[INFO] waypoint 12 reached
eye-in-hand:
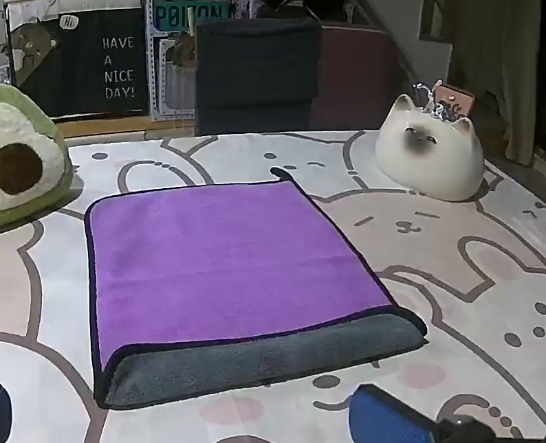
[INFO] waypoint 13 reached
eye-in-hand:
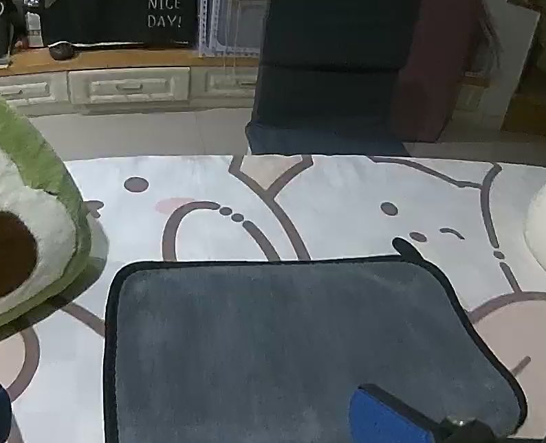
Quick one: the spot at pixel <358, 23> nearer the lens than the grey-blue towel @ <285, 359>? No.
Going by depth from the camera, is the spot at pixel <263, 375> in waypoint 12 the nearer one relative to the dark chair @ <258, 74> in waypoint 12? Yes.
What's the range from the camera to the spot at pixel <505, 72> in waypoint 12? 2970 mm.
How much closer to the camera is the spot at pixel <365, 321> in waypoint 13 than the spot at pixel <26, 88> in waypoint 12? 1697 mm.
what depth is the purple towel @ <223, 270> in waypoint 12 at 529 mm.
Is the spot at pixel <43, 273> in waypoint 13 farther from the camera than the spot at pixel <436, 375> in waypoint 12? No.
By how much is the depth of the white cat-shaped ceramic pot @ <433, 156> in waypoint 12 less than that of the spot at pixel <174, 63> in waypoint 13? 1255 mm.
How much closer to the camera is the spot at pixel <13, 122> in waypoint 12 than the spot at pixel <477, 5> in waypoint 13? 1261 mm.
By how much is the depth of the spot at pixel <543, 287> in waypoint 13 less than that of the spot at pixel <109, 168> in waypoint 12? 230 mm.
